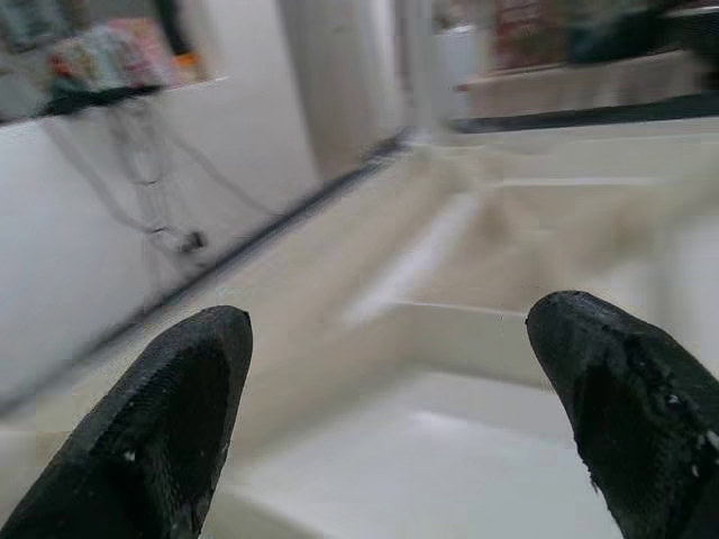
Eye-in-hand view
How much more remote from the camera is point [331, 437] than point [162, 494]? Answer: 12.4 centimetres
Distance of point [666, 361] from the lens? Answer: 6.7 centimetres
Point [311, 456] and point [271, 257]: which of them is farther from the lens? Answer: point [271, 257]
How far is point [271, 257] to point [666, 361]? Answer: 27.5 centimetres
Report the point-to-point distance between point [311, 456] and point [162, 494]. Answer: 12.4 centimetres
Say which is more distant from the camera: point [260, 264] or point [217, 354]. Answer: point [260, 264]
